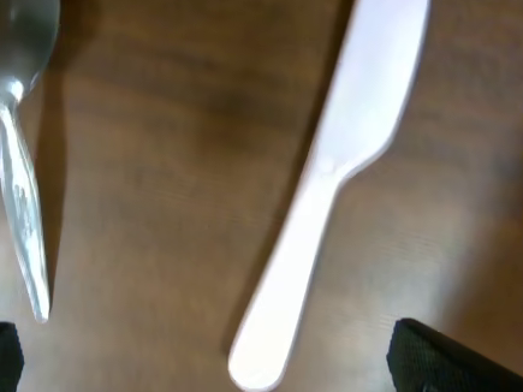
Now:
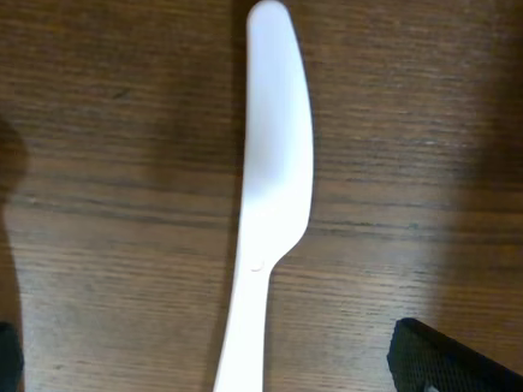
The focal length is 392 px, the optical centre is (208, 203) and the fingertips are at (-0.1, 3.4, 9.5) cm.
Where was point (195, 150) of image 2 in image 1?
[289, 32]
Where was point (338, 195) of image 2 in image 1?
[430, 109]
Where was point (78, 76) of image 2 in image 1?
out of view
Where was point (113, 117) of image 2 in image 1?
out of view
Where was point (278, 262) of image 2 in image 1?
[348, 176]
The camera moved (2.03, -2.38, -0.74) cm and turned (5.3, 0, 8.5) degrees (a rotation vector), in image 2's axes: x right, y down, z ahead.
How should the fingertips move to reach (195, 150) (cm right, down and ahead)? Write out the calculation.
In image 1: (289, 32)
Lens distortion: small
Without the rotation = (289, 32) rotated by (-5.3, 0, -8.5) degrees = (263, 64)
Disparity in y = 64 - 150 = -86 px
Pixels from centre = 64 - 203 = -139 px
Depth = (focal length * move down - pixels from centre * move ahead) / disparity = (392 * (-2.38) - (-139) * (-0.74)) / (-86) = (-932.96 - 102.86) / (-86) = -1035.82 / (-86) = 12.0 cm
Right of the camera = (x - centre x) * depth / focal length = (195 - 208) * 12.0 / 392 = -0.4 cm
Down from the camera = (y - centre y) * depth / focal length = (150 - 203) * 12.0 / 392 = -1.6 cm
Offset = (right, down, depth) - fingertips = (-0.4, -1.6, 12.0) - (-0.1, 3.4, 9.5) = (-0.3, -5.0, 2.5) cm
Between the fingers? no
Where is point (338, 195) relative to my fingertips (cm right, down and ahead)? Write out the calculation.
In image 1: (430, 109)
Lens distortion: small
Without the rotation = (430, 109) rotated by (-5.3, 0, -8.5) degrees = (412, 116)
Disparity in y = 116 - 195 = -79 px
Pixels from centre = 116 - 203 = -87 px
Depth = (focal length * move down - pixels from centre * move ahead) / disparity = (392 * (-2.38) - (-87) * (-0.74)) / (-79) = (-932.96 - 64.38) / (-79) = -997.34 / (-79) = 12.6 cm
Right of the camera = (x - centre x) * depth / focal length = (338 - 208) * 12.6 / 392 = 4.2 cm
Down from the camera = (y - centre y) * depth / focal length = (195 - 203) * 12.6 / 392 = -0.3 cm
Offset = (right, down, depth) - fingertips = (4.2, -0.3, 12.6) - (-0.1, 3.4, 9.5) = (4.3, -3.7, 3.1) cm
Between the fingers? no
